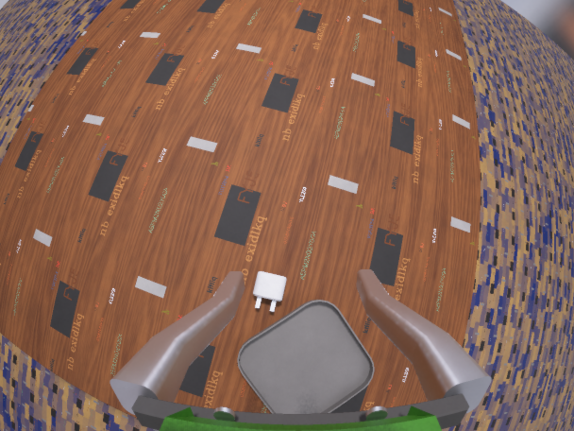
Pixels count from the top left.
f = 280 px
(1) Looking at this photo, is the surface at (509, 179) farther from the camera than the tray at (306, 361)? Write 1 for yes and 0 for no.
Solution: 1
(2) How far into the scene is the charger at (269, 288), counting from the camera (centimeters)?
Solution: 39.9
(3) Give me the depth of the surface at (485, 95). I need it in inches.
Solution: 68.6
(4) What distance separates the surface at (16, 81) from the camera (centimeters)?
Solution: 137.5
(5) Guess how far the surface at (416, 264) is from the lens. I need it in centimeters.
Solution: 45.4
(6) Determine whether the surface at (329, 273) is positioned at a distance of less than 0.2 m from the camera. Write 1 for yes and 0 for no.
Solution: 0
